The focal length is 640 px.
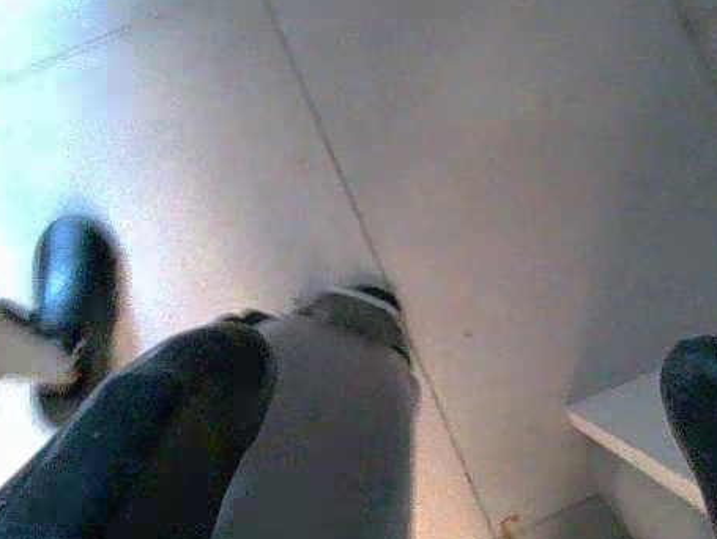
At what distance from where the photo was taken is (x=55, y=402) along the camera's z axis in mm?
546

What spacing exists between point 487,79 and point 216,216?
284 millimetres

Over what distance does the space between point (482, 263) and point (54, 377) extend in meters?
0.366

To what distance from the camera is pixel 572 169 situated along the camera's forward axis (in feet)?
1.907

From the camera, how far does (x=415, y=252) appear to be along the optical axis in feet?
1.931

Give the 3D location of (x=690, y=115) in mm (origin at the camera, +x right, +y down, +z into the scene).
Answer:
(312, -144, 576)

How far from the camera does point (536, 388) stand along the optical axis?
57.9cm

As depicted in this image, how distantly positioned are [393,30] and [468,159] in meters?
0.139

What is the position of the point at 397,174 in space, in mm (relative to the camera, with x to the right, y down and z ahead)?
(37, -87, 593)

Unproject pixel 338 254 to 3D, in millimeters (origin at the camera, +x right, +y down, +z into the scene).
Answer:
(-18, -13, 594)

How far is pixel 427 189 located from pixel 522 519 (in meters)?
0.324

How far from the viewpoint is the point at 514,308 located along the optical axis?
1.903 ft

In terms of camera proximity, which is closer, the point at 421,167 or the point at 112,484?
the point at 112,484

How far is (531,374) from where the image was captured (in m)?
0.581

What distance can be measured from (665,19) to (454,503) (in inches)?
19.58

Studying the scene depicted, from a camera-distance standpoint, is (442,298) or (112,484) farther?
(442,298)

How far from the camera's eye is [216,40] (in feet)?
2.003

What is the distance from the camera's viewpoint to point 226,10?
610 mm

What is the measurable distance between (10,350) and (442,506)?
0.386m

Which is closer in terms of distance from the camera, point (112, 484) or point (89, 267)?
point (112, 484)

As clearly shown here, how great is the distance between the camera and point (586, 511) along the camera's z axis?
57.6 cm
